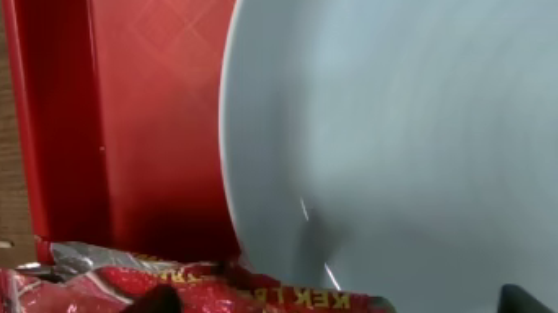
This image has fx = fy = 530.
Operator: The surface at (323, 118) is how far from the camera? Tell me briefly.
Robot: Roughly 0.140 m.
Operator: Distance of the surface at (511, 139) from camera < 0.055 m? (yes/no)
Robot: No.
Operator: Quick one: how much further out is the surface at (389, 233) than the surface at (222, 279)? Tell me briefly.
Robot: By about 0.024 m.
Operator: Could you estimate how far the surface at (449, 304) is from the camera? Tell me briefly.
Robot: 0.144 m from the camera.
Operator: Could you work out the distance between the surface at (323, 118) and the surface at (449, 304)? Tell me briefly.
Robot: roughly 0.062 m
Operator: What distance separates the surface at (403, 100) from the camera? Tell me briefly.
Robot: 0.132 m.
